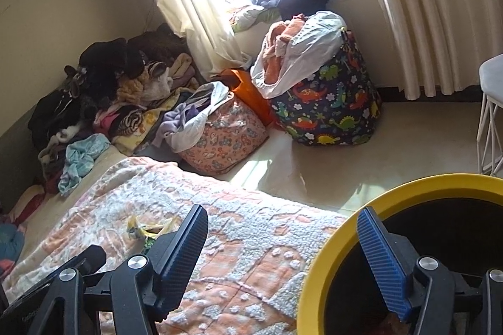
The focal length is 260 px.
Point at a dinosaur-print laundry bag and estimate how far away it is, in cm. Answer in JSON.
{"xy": [335, 106], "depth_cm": 111.1}
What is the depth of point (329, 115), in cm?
113.9
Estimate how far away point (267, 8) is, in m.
1.482
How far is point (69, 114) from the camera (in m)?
1.332
